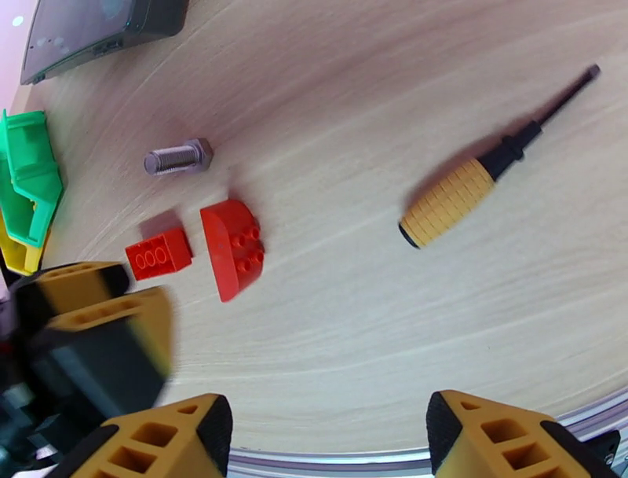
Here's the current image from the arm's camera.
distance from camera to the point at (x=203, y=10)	181 millimeters
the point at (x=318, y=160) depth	191 millimeters
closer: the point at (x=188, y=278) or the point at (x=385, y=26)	The point at (x=385, y=26)
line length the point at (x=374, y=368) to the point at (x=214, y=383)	171 millimeters
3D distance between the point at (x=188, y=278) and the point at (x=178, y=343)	86 millimeters
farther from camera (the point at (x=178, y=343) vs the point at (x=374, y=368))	The point at (x=178, y=343)
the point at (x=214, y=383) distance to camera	298 millimeters
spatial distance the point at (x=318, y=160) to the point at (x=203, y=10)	152 millimeters
